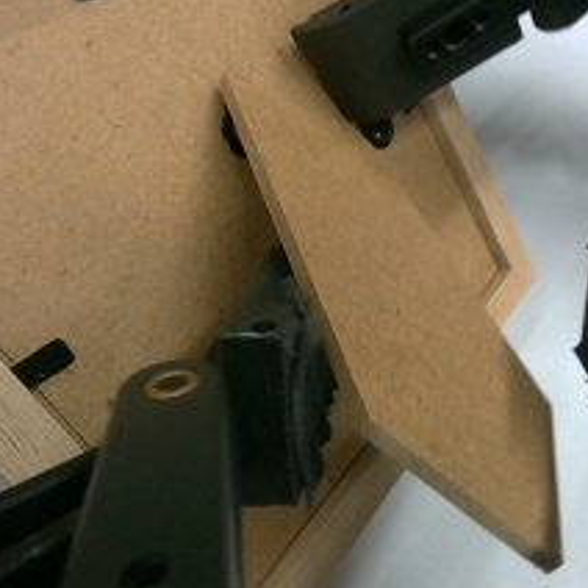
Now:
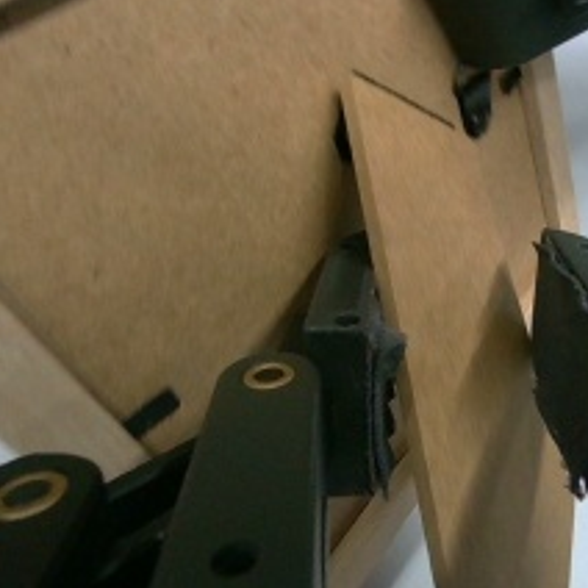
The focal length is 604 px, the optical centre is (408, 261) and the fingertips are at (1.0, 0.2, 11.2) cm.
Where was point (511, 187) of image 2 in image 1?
[434, 198]
